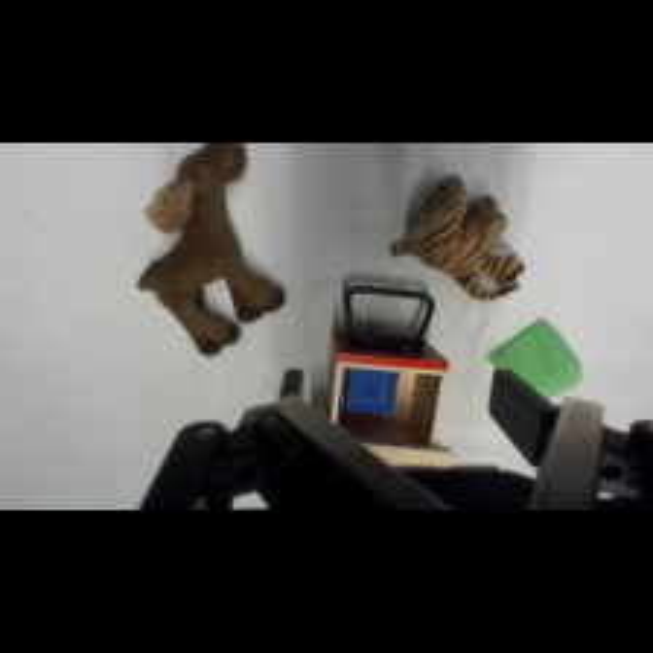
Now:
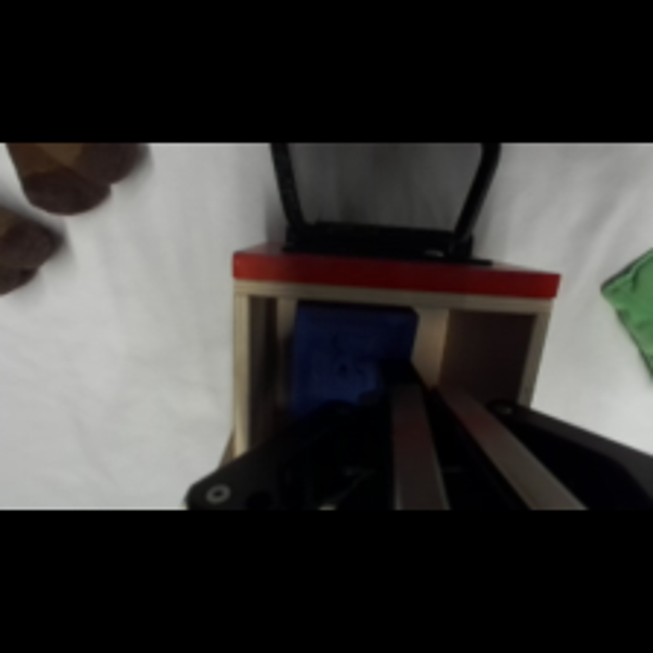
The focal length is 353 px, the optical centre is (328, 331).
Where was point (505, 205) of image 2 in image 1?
[441, 319]
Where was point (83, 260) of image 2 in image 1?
[246, 338]
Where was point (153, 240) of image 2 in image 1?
[281, 330]
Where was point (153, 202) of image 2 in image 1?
[283, 315]
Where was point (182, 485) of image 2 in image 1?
hidden
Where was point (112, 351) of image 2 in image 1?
[251, 380]
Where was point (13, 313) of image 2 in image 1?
[207, 361]
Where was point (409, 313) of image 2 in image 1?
[396, 374]
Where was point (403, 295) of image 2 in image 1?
[395, 368]
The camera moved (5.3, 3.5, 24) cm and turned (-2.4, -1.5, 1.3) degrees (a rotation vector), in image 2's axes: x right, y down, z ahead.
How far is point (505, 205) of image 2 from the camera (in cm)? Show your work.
Match in image 1: (441, 319)
Lens distortion: small
Corrected for the turn = (441, 319) rotated by (2.4, 1.5, -1.3) degrees = (451, 301)
Parallax in y = 301 − 205 = 96 px
Pixels from centre = 301 − 331 = -30 px
Depth = (focal length × move down − pixels from centre × move ahead) / parallax = (353 × 3.5 − (-30) × 24) / 96 = (1235.5 − (-720)) / 96 = 1955.5 / 96 = 20.4 cm
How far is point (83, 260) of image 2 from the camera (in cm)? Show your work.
Match in image 1: (246, 338)
Lens distortion: small
Corrected for the turn = (246, 338) rotated by (2.4, 1.5, -1.3) degrees = (256, 325)
Parallax in x = 256 − 83 = 173 px
Pixels from centre = 256 − 328 = -72 px
Depth = (focal length × move right − pixels from centre × move ahead) / parallax = (353 × 5.3 − (-72) × 24) / 173 = (1870.9 − (-1728)) / 173 = 3598.9 / 173 = 20.8 cm
